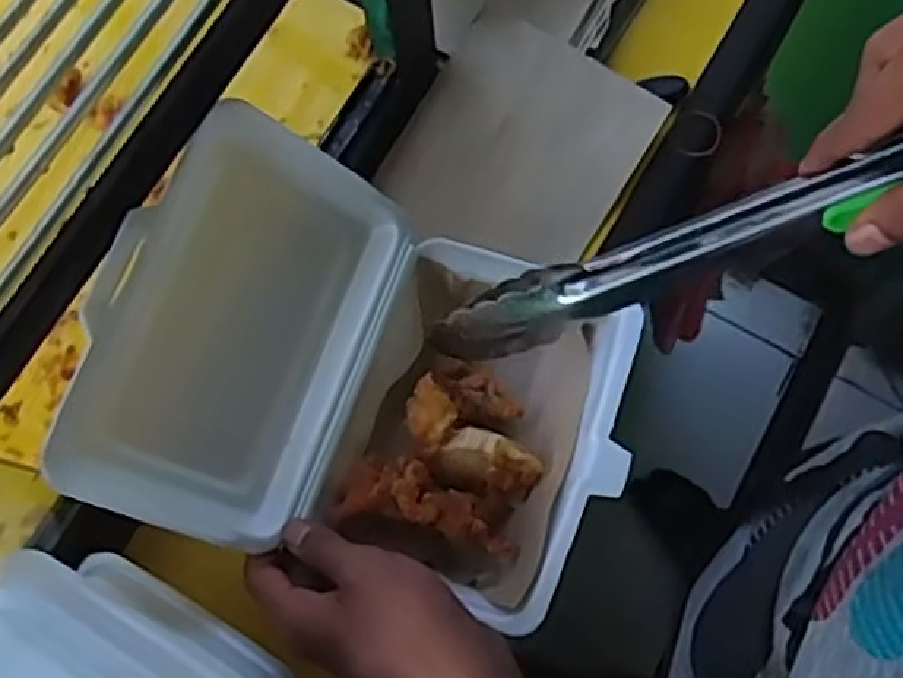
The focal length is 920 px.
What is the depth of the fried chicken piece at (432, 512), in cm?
46.4
